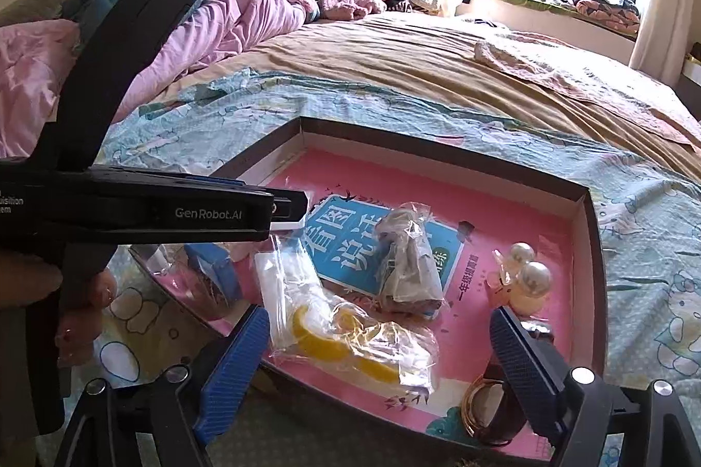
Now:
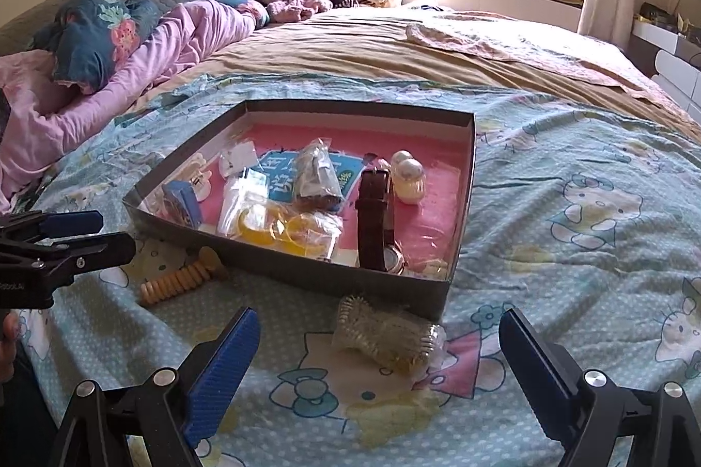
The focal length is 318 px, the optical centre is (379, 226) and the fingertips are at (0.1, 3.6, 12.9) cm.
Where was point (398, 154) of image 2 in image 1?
[518, 248]
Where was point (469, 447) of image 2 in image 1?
out of view
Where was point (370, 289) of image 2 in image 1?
[490, 457]
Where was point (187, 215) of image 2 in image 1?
[220, 292]
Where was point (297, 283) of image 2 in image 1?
[382, 423]
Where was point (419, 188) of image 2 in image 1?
[542, 302]
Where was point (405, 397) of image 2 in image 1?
out of view
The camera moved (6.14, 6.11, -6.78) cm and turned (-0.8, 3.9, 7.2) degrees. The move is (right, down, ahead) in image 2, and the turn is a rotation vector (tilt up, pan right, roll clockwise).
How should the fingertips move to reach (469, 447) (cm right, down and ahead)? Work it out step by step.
Same point in image 1: out of view, so can't triangulate
Depth by eye ≈ 12.5 cm
Right of the camera ≈ 4.5 cm
Down from the camera ≈ 11.0 cm
Offset = (right, down, depth) - fingertips = (4.5, 11.0, 12.5) - (0.1, 3.6, 12.9) = (4.4, 7.4, -0.4) cm
Between the fingers? no
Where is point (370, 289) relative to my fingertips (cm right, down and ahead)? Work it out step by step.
Same point in image 1: (490, 457)
Lens distortion: too large to triangulate
Depth by eye ≈ 18.1 cm
Right of the camera = (x - centre x) · depth / focal length = (370 - 379) · 18.1 / 318 = -0.5 cm
Down from the camera = (y - centre y) · depth / focal length = (289 - 226) · 18.1 / 318 = 3.6 cm
Offset = (right, down, depth) - fingertips = (-0.5, 3.6, 18.1) - (0.1, 3.6, 12.9) = (-0.6, 0.0, 5.2) cm
Between the fingers? no
